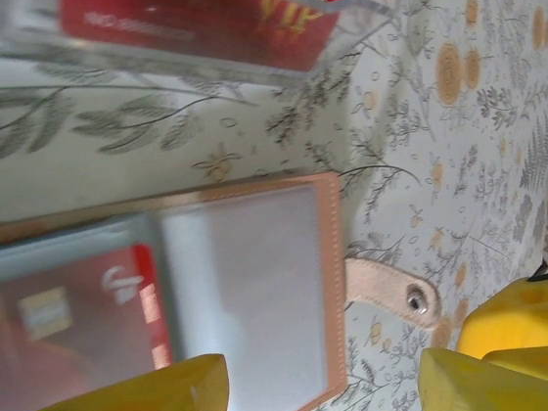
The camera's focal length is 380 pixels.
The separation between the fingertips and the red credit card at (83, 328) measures 62 millimetres.
